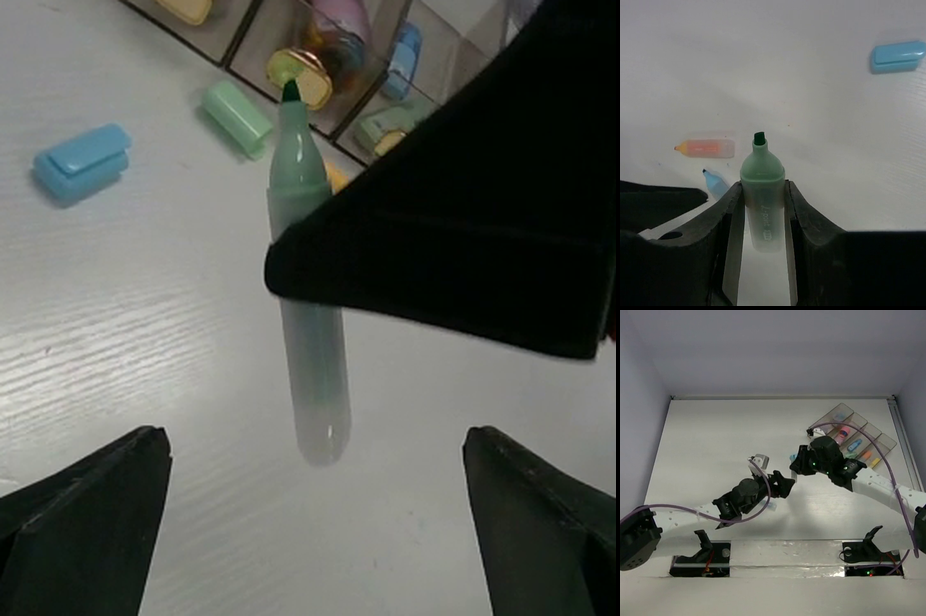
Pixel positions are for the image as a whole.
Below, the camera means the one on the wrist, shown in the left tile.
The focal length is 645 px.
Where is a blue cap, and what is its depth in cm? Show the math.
Pixel: (81, 160)
Edge pixels: (39, 186), (131, 140)
Size in the image = sqrt((131 - 39)**2 + (186 - 140)**2) = 103 px
Real size ~ 4.7 cm
Depth = focal length * real size / size in the image = 645 * 4.7 / 103 = 29.4 cm
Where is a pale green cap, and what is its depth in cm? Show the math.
Pixel: (237, 117)
Edge pixels: (208, 88), (263, 142)
Size in the image = sqrt((263 - 208)**2 + (142 - 88)**2) = 77 px
Real size ~ 4.1 cm
Depth = focal length * real size / size in the image = 645 * 4.1 / 77 = 34.3 cm
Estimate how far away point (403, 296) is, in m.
0.147
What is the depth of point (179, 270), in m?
0.315
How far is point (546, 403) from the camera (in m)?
0.425
